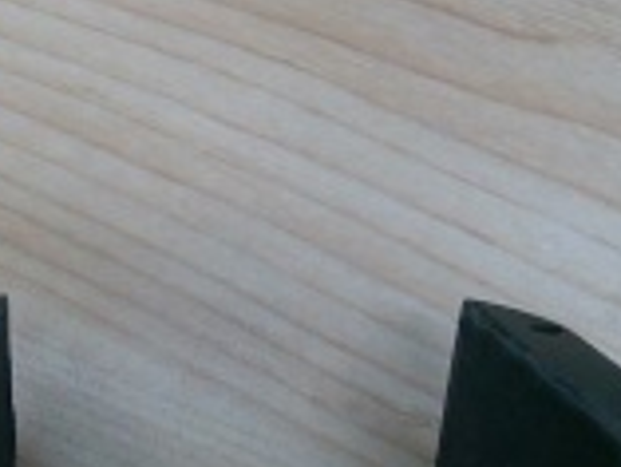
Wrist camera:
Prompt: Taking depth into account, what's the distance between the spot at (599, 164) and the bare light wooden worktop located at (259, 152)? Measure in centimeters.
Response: Roughly 5.2 cm.

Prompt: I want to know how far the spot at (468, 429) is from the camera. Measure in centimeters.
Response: Maybe 9.1 cm.

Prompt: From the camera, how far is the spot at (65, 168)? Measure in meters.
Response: The camera is 0.129 m from the spot at (65, 168).

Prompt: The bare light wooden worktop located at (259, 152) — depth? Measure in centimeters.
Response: 13.6 cm or so.

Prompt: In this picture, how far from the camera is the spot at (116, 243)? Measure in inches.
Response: I'd estimate 4.8 in.

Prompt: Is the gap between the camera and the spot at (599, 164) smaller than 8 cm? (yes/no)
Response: no

